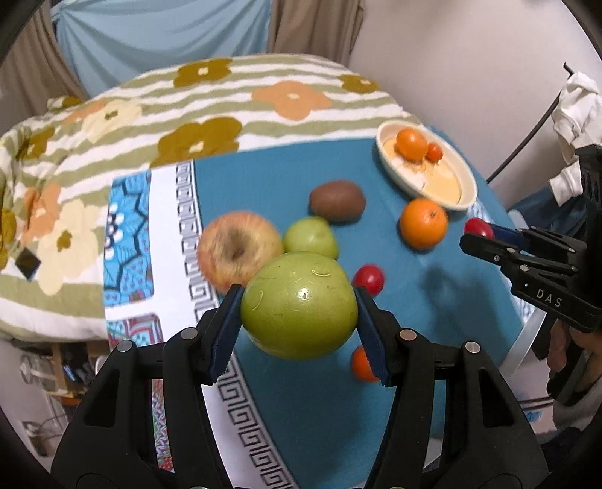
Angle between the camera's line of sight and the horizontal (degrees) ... 61 deg
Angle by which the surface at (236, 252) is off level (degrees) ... 17 deg
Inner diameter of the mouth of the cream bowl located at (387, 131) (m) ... 0.192 m
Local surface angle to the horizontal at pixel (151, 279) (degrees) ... 0 deg
